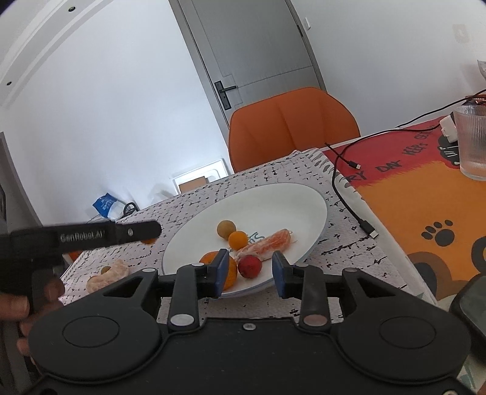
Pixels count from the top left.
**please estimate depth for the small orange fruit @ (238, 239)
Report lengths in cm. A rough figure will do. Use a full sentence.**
The small orange fruit @ (238, 239) has a depth from the camera of 27 cm.

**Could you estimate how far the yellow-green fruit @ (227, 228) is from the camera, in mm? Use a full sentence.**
From the viewpoint of this photo, the yellow-green fruit @ (227, 228) is 301 mm away.

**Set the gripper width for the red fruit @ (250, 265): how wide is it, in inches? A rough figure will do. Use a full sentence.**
Measured across, the red fruit @ (250, 265) comes to 1 in.

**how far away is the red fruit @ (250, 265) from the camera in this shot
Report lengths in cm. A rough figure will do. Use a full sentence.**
Along the camera's viewing axis, the red fruit @ (250, 265) is 21 cm out.

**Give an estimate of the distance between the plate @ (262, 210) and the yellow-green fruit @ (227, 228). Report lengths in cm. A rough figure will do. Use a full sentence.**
distance from the plate @ (262, 210) to the yellow-green fruit @ (227, 228) is roughly 6 cm

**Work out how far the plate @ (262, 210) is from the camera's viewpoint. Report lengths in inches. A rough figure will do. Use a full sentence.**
The distance between the lens and the plate @ (262, 210) is 13 in.

